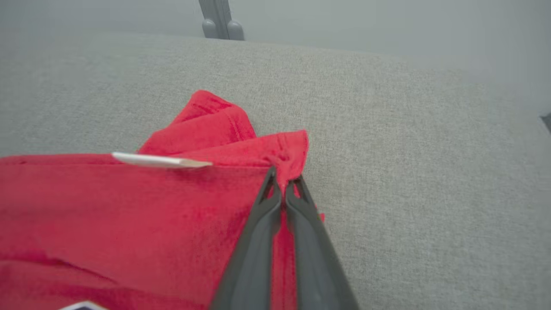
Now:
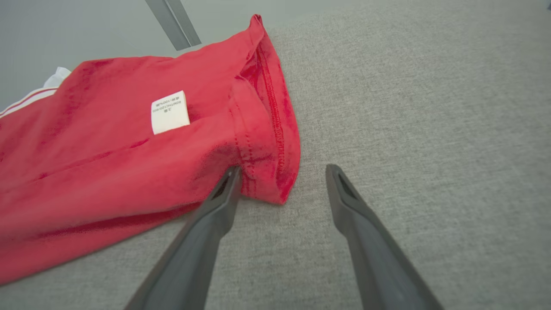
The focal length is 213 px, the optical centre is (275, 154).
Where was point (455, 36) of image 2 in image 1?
[460, 162]
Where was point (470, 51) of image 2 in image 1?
[464, 187]
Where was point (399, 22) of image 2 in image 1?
[421, 120]
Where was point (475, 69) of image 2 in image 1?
[459, 210]
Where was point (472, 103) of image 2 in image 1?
[439, 248]
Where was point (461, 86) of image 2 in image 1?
[439, 226]
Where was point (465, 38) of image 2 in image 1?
[467, 168]
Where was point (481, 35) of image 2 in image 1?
[483, 169]
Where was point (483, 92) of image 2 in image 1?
[453, 239]
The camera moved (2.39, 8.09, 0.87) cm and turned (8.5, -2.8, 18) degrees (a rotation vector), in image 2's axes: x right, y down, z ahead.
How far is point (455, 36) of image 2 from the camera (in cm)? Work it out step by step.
Same point in image 1: (460, 162)
Lens distortion: too large to triangulate
Depth ≈ 17.5 cm
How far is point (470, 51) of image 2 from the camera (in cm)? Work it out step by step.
Same point in image 1: (464, 187)
Lens distortion: too large to triangulate
Depth ≈ 16.0 cm
